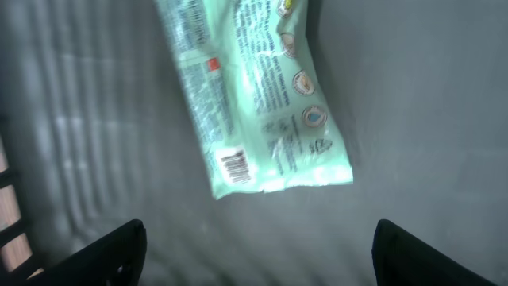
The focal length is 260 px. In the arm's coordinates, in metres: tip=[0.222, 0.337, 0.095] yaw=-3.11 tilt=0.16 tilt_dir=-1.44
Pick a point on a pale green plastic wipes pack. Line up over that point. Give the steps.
Pale green plastic wipes pack: pixel (267, 130)
Spot straight below the gripper: (255, 175)
Offset right in the image: about 0.007 m
Offset up in the image: about 0.027 m
Image right, in the arm's axes = (cos(yaw), sin(yaw)) = (cos(-3.11), sin(-3.11)) = (-1.000, -0.032)
Image up, in the arm's axes = (-sin(yaw), cos(yaw)) = (0.032, -1.000)
Move = offset right * image right + offset up * image up = 0.007 * (-1.000, -0.032) + 0.027 * (0.032, -1.000) = (-0.006, -0.027) m
Target = tip + move = (0.222, 0.337) + (-0.006, -0.027) = (0.216, 0.310) m
Distance to move = sqrt((-0.006)^2 + (-0.027)^2) = 0.028 m
Lined up before moving (within 0.02 m)? 0.028 >= 0.02, so no
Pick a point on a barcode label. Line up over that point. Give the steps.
Barcode label: pixel (232, 157)
Spot straight below the gripper: (255, 175)
Offset right in the image: about -0.013 m
Offset up in the image: about 0.010 m
Image right, in the arm's axes = (cos(yaw), sin(yaw)) = (cos(-3.11), sin(-3.11)) = (-1.000, -0.032)
Image up, in the arm's axes = (-sin(yaw), cos(yaw)) = (0.032, -1.000)
Move = offset right * image right + offset up * image up = -0.013 * (-1.000, -0.032) + 0.010 * (0.032, -1.000) = (0.013, -0.010) m
Target = tip + move = (0.222, 0.337) + (0.013, -0.010) = (0.235, 0.327) m
Distance to move = sqrt(0.013^2 + (-0.010)^2) = 0.016 m
Lined up before moving (within 0.02 m)? 0.016 < 0.02, so yes
